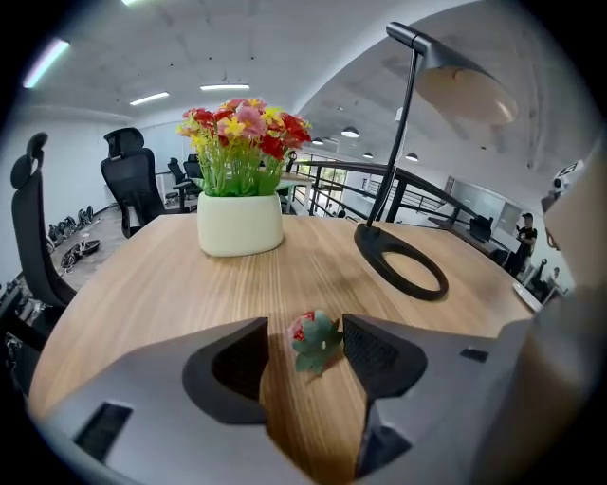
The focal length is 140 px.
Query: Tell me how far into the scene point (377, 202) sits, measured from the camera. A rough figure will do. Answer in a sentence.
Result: In this image, the depth of point (377, 202) is roughly 10 in.
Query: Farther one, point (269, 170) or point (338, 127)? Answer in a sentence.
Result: Seen from the camera, of point (269, 170) and point (338, 127) the further one is point (338, 127).
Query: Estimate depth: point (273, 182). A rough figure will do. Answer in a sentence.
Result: The estimated depth of point (273, 182) from the camera is 6 in.
